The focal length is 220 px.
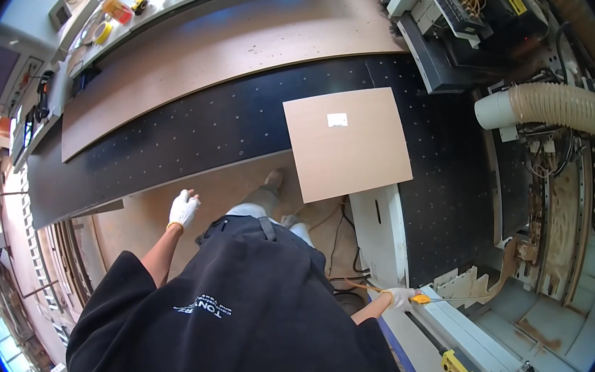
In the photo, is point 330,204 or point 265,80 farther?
point 330,204

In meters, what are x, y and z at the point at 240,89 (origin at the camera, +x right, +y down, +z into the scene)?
(-0.187, -0.319, 0.671)

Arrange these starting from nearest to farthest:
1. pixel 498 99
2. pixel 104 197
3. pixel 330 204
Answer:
pixel 498 99, pixel 104 197, pixel 330 204

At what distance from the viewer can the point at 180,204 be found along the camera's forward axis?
0.59m

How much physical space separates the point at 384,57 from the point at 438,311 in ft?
2.90

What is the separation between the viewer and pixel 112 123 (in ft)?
2.13

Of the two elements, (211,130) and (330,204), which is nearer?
(211,130)

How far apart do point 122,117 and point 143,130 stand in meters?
0.14

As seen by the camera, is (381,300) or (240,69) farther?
(240,69)

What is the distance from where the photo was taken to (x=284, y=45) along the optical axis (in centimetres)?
65.1

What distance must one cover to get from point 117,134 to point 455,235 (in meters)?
1.40

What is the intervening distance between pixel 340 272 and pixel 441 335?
1.06 meters

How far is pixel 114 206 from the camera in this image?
124.1 cm

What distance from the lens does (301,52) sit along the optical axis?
2.128 ft

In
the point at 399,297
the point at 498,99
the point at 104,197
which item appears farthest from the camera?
the point at 104,197

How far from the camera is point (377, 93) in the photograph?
2.132 ft

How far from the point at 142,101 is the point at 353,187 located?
821mm

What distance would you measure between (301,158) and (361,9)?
2.100ft

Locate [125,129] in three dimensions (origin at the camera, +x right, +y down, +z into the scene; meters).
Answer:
(-0.677, -0.224, 0.667)

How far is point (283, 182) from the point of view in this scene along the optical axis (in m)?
1.46

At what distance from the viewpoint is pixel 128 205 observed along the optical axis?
4.673ft

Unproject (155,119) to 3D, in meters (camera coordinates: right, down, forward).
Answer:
(-0.519, -0.243, 0.669)

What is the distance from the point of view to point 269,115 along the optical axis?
2.218ft
